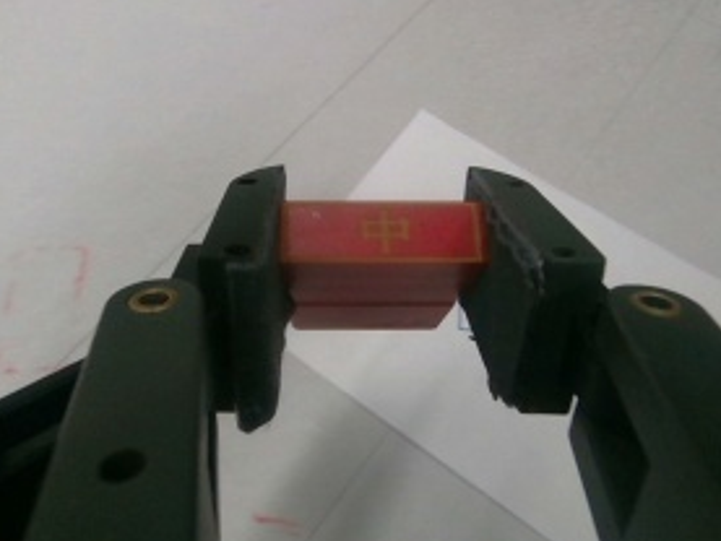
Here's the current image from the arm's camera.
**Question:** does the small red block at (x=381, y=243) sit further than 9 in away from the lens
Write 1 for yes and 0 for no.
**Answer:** 0

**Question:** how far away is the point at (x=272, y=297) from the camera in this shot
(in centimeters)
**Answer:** It's about 8.5 cm away.

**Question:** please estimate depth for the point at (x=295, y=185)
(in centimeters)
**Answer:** It's roughly 20.1 cm from the lens.

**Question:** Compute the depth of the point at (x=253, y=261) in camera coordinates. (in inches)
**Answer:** Looks like 3.1 in.

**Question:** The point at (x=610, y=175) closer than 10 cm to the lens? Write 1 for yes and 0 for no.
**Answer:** 0

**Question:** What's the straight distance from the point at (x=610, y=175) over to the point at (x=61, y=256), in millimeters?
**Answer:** The distance is about 197 mm.

